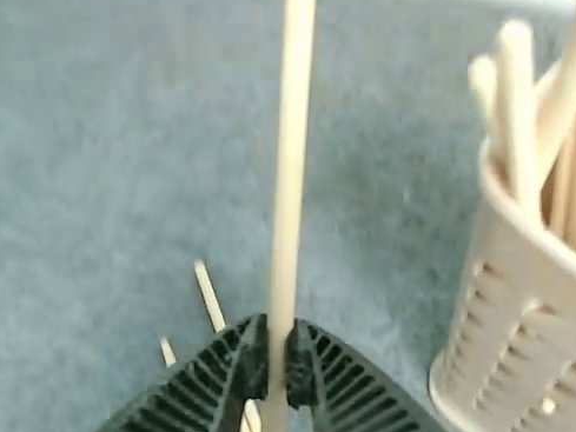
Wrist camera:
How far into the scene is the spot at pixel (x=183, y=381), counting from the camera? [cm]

10cm

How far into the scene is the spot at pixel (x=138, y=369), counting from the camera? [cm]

27cm

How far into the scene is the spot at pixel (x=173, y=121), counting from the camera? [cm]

36cm

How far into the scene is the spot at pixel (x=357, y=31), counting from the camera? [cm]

39cm

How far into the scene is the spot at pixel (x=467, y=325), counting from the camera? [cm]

17cm

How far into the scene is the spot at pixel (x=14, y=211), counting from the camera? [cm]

33cm

